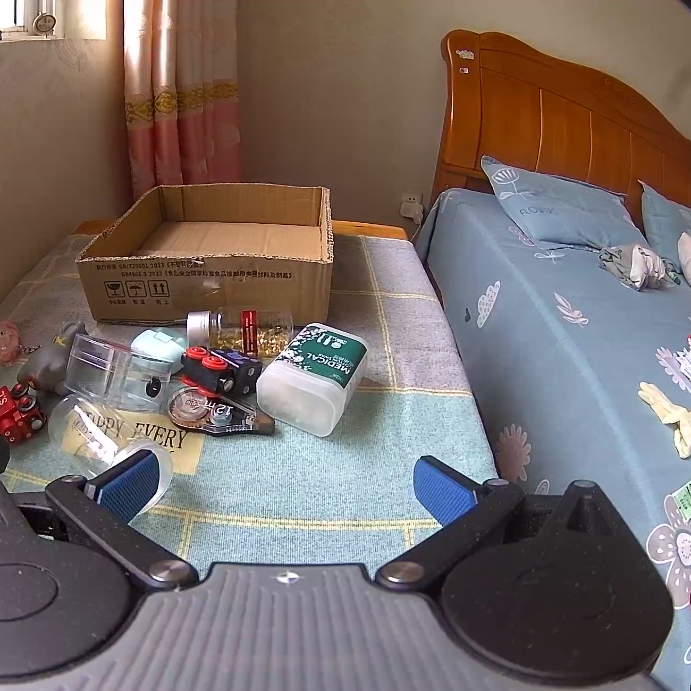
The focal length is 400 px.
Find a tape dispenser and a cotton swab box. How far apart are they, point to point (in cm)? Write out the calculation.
Tape dispenser: pixel (219, 412), depth ≈ 30.1 cm
Cotton swab box: pixel (312, 380), depth ≈ 28.4 cm
Difference in the image plane ≈ 7.4 cm
Depth difference = 30.1 - 28.4 = 1.7 cm
Total distance = √(difference in the image plane² + depth difference²) = √(7.4² + 1.7²) = 7.6 cm
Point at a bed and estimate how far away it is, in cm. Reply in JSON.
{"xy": [593, 346], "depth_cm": 57.7}
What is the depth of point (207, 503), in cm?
25.6
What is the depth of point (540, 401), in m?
0.64
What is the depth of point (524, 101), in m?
0.97
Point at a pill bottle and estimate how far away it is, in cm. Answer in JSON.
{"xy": [243, 327], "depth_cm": 33.5}
